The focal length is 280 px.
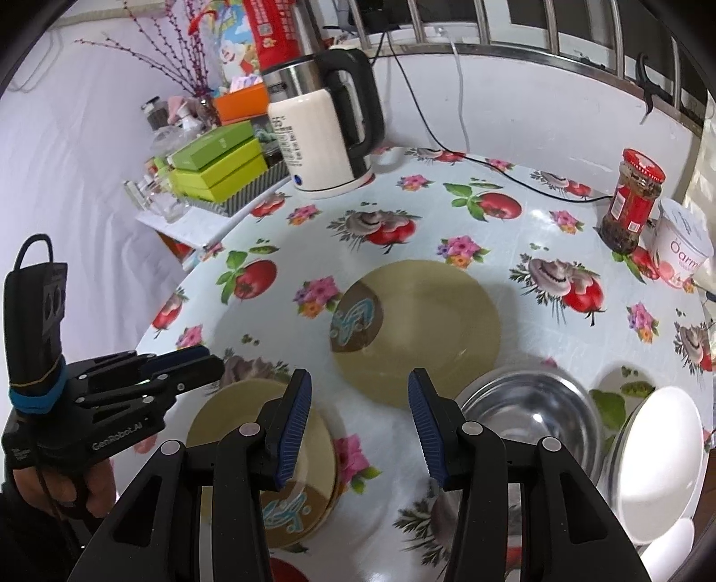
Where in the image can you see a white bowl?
(658, 448)

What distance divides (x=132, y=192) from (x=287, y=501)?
111.7 centimetres

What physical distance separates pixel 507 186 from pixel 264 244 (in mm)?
390

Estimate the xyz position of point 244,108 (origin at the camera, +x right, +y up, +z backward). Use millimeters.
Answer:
(-274, 475, -501)

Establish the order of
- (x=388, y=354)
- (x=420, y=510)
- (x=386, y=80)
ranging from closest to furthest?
1. (x=420, y=510)
2. (x=388, y=354)
3. (x=386, y=80)

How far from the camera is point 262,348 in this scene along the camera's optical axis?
27.8 centimetres

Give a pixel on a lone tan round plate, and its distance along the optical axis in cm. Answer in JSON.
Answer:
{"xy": [425, 323], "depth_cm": 24.7}

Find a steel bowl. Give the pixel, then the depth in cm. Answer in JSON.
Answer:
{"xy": [524, 417], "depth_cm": 17.4}

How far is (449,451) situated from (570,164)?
62.1cm

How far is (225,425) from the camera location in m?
0.21

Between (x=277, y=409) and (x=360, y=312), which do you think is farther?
(x=360, y=312)

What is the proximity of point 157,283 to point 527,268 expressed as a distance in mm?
1278

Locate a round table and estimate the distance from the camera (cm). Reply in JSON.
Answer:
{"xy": [515, 188], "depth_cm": 35.4}

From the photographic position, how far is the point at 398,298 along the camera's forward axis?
0.27m

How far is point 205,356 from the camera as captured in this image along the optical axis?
0.609ft

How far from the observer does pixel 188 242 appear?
490 mm

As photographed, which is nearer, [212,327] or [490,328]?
[490,328]

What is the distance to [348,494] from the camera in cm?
17.7

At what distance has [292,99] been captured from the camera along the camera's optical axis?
12.05 inches

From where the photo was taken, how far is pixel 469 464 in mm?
66

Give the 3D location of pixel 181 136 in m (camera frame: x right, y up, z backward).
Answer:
(-0.515, 0.492, -0.574)
